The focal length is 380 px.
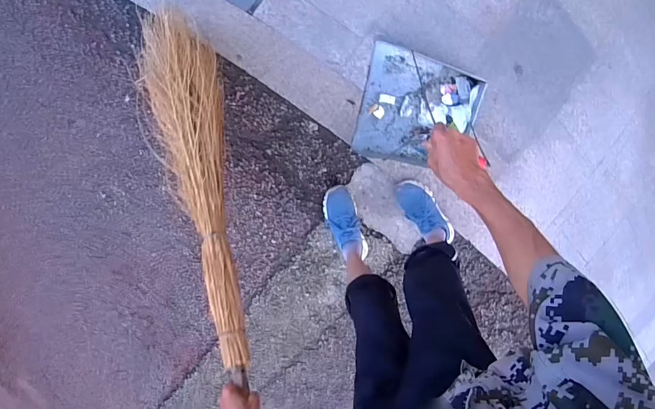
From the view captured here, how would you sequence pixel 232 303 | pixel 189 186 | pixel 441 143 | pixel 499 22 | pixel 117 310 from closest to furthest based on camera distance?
pixel 441 143
pixel 232 303
pixel 189 186
pixel 499 22
pixel 117 310

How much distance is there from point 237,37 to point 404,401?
988 mm

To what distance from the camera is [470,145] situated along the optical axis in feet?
1.780

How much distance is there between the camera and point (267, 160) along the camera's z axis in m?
1.143

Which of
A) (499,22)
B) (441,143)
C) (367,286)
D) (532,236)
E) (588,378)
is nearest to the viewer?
(588,378)

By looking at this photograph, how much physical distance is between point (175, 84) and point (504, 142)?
37.18 inches

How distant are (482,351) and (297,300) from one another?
0.841m

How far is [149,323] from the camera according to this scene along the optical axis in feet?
4.599

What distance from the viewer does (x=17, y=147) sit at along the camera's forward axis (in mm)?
1098

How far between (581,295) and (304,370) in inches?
51.62

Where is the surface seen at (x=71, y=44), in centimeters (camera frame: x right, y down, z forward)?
(-82.7, -54.7, 97.6)

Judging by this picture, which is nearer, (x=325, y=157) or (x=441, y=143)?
(x=441, y=143)

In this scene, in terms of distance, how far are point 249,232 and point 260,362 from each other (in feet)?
1.901

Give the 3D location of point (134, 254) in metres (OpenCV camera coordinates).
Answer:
(-0.704, 0.180, 1.269)

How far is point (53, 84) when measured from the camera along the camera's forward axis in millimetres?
1016

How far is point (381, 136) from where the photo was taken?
1106mm

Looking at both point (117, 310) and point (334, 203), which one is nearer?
point (334, 203)

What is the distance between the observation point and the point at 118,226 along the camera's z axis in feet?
4.030

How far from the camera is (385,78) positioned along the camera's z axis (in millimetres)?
1037

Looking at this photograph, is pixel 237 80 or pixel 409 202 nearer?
pixel 237 80

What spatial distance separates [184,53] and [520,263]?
0.797 meters

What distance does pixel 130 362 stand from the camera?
1.468m

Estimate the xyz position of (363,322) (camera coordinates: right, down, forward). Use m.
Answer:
(0.077, 0.240, 0.755)
